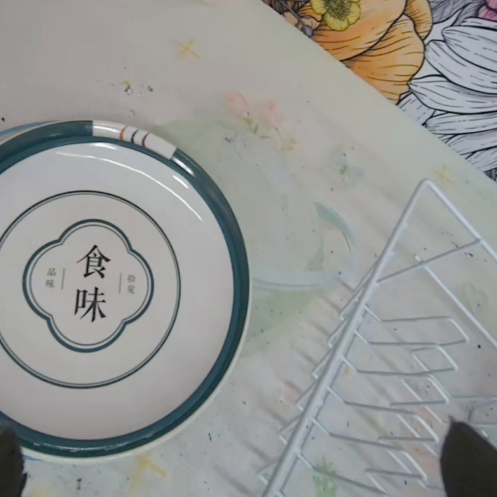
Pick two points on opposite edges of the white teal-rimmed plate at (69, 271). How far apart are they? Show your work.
True span ~ 18.8 cm
Opposite edges: (68, 122), (68, 457)
Apparent span = 457 - 122 = 335 px
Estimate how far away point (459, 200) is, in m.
0.510
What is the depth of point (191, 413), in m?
0.257
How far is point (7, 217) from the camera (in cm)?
26.1
